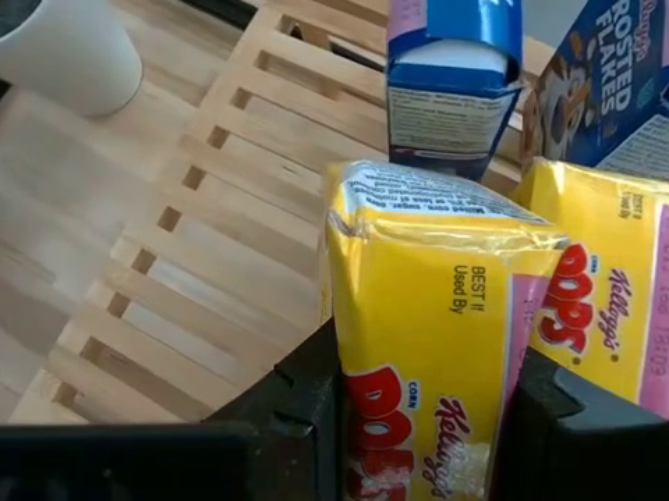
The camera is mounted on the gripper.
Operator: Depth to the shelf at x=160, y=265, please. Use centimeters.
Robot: 25.2 centimeters.
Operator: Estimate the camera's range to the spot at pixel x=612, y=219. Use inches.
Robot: 3.9 inches.
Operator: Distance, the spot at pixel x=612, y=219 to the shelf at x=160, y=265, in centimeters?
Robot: 22.0 centimeters.
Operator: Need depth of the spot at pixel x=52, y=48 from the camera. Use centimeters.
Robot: 36.0 centimeters.
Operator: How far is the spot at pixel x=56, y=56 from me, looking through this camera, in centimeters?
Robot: 36.9 centimeters.
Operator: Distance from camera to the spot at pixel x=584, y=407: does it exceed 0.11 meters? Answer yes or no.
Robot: No.
